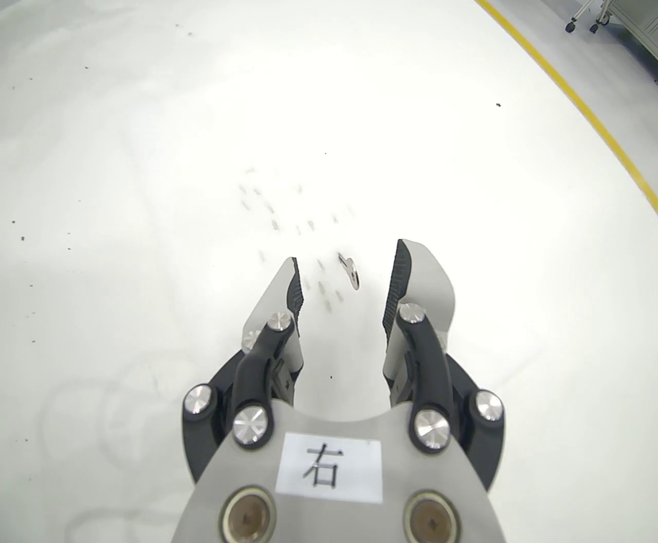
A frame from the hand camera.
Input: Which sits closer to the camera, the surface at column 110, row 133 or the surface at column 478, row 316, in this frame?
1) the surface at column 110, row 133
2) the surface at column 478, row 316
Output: 2
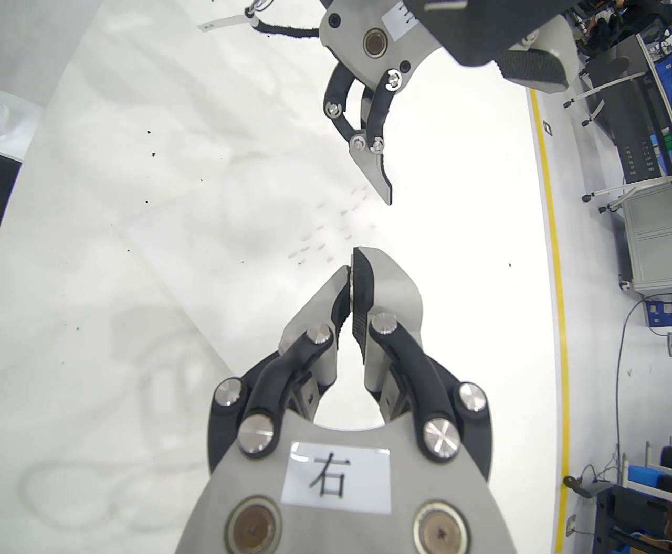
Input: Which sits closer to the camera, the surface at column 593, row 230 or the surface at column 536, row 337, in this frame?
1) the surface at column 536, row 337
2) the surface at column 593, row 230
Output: 1
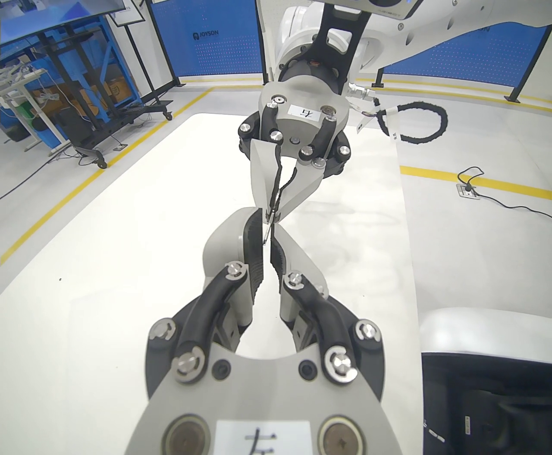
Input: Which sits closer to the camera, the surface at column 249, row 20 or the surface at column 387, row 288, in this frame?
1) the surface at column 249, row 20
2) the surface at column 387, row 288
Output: 2
